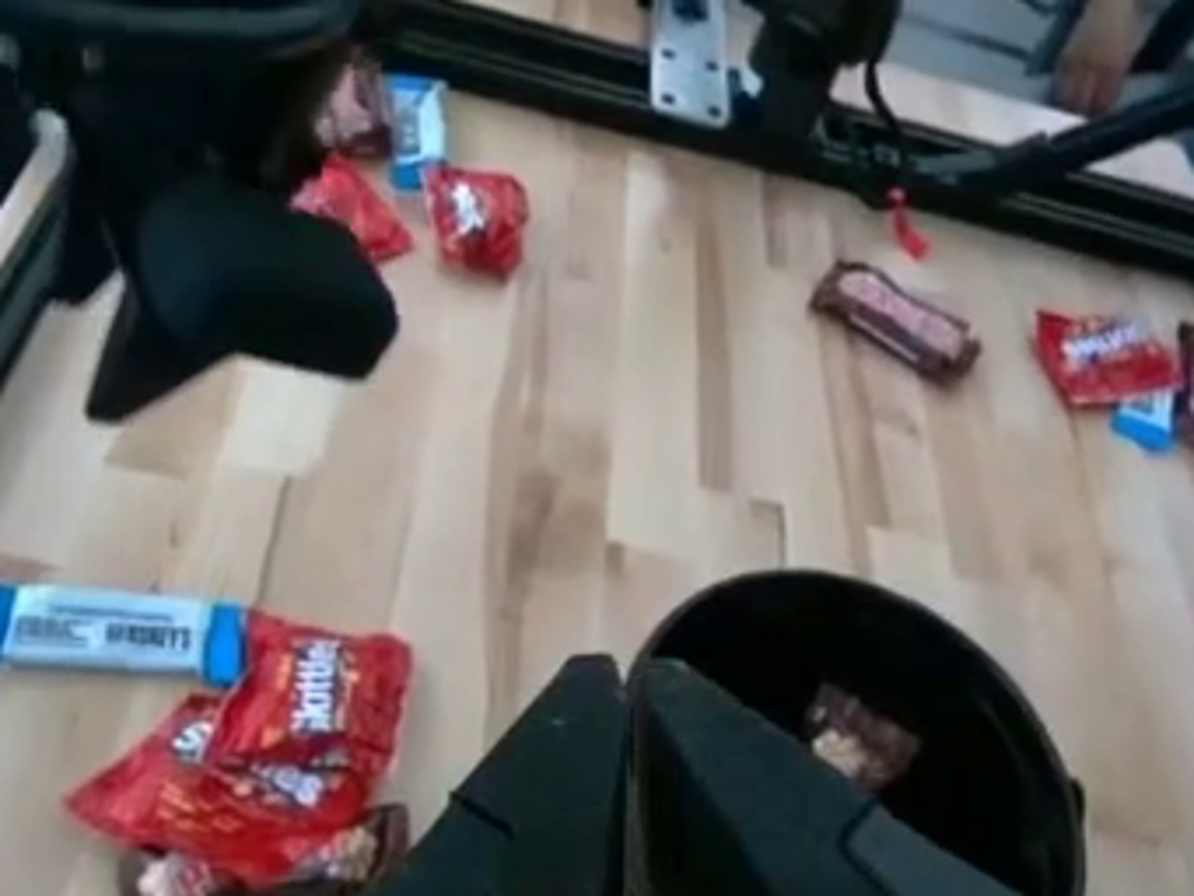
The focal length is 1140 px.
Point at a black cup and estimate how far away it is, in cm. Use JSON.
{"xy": [779, 635], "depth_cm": 39.2}
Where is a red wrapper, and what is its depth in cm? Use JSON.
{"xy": [1104, 362], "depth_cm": 66.6}
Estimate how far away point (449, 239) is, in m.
0.598
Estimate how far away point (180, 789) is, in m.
0.388
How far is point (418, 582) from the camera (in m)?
0.480
